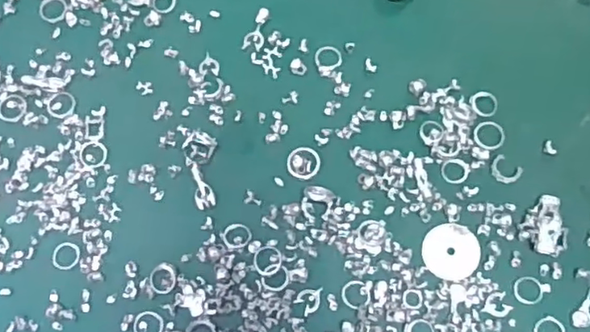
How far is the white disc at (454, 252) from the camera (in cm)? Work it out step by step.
Edges: (420, 252), (481, 252)
Physical size ≈ 4.6 cm
Size in the image = 481 − 420 = 61 px
Focal length ≈ 590 px
Distance = focal length × physical size ÷ size in the image = 590 × 4.6 ÷ 61 = 44.5 cm
